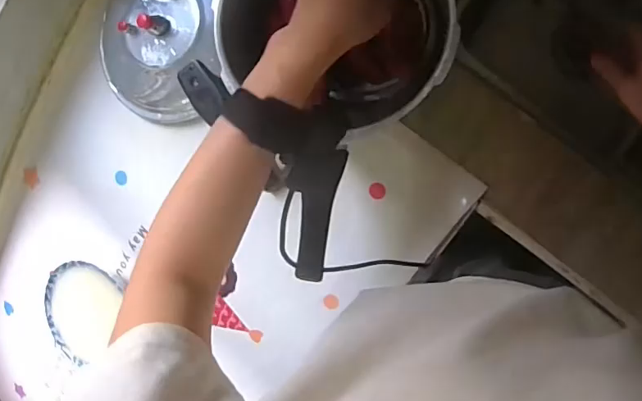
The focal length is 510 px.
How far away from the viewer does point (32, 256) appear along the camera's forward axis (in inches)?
29.75

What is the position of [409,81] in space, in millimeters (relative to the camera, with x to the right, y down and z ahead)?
(96, -129, 534)

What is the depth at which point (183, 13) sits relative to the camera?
0.594m

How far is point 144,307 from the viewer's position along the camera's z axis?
325mm

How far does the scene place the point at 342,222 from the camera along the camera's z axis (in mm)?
594

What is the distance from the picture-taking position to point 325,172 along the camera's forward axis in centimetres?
51.0

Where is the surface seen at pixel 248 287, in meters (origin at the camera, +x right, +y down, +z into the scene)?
(-0.096, 0.117, 0.663)

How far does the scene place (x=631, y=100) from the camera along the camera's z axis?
1.285 feet

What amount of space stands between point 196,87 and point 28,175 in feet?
1.186

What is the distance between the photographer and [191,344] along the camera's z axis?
291 mm

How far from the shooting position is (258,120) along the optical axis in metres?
0.541

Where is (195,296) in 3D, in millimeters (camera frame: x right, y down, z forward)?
(-87, 67, 340)

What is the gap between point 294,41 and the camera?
0.364 meters
